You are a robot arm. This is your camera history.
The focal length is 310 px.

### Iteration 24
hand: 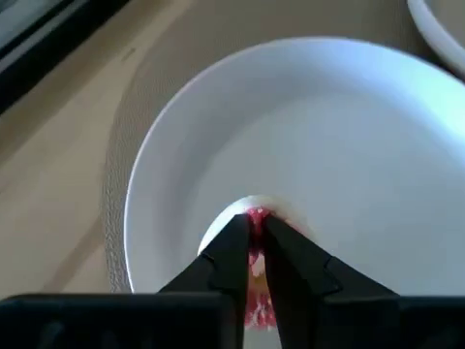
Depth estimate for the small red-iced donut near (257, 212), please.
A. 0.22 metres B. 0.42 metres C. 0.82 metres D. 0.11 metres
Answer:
D

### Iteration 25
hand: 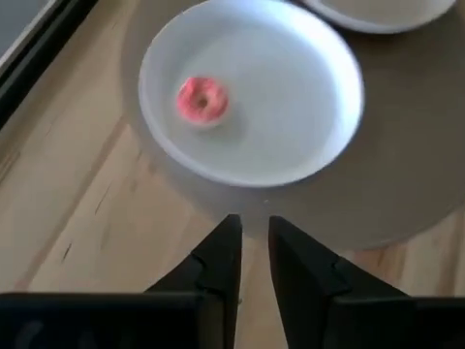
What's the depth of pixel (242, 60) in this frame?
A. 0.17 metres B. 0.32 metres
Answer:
B

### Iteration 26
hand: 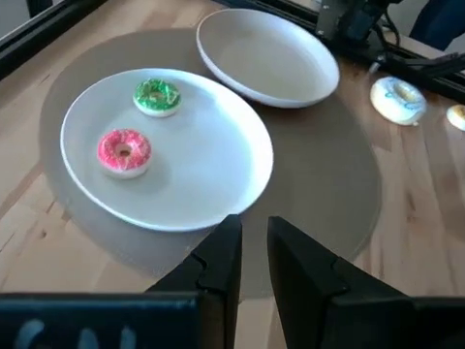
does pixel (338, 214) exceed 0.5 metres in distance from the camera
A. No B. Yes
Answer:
A
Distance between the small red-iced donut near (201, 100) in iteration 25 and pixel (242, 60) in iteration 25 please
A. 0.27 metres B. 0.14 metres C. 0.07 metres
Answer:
C

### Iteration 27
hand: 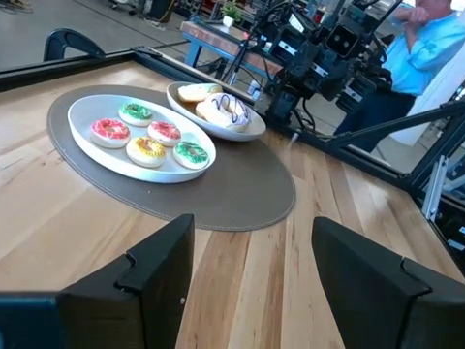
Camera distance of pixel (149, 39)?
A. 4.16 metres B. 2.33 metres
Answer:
A
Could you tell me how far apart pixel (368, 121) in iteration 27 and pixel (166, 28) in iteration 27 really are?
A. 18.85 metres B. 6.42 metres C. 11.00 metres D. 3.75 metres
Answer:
D
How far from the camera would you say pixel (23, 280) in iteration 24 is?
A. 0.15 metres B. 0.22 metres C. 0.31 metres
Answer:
A
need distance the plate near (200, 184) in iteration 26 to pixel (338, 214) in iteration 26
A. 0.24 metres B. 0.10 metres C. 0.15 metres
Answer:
C
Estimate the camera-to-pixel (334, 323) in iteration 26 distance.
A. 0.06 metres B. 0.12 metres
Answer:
A
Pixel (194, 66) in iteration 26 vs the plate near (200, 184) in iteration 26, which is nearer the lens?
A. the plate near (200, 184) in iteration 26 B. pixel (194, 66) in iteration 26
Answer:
A
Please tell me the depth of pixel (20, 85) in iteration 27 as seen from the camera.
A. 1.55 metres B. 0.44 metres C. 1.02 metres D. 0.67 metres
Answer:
B
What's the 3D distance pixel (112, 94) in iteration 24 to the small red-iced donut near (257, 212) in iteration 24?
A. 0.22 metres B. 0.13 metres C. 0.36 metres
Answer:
B
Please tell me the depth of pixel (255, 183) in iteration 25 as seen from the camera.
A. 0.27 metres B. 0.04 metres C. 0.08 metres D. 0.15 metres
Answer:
A
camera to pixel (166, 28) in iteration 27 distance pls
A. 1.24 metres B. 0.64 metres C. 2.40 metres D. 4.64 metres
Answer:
D
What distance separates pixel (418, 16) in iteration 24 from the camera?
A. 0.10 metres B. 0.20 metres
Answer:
B
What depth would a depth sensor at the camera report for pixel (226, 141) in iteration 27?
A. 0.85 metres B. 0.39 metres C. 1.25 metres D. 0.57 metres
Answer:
D
